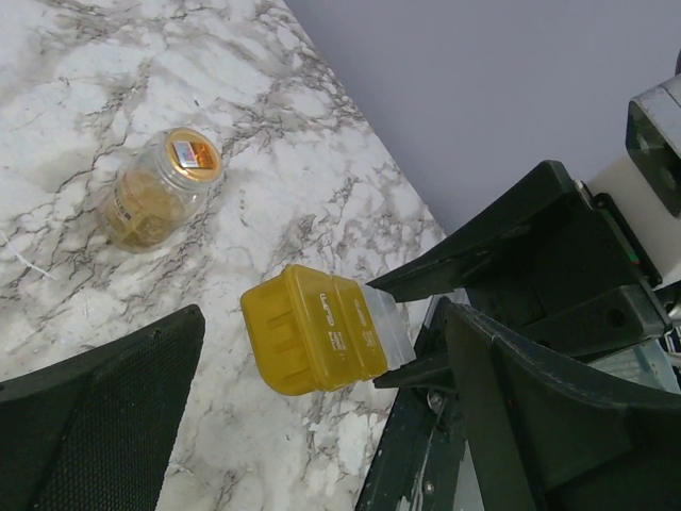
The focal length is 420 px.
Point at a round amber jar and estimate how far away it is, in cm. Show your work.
Location: (160, 190)
Edge pixels: (131, 163), (189, 217)
Span in the image = sqrt((189 - 131)^2 + (217 - 163)^2) = 79 px
True span ≈ 4.8 cm
Distance = focal length * true span / span in the image = 420 * 4.8 / 79 = 25.5 cm
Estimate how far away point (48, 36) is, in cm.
32.4
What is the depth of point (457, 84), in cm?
67.2
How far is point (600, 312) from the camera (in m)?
0.168
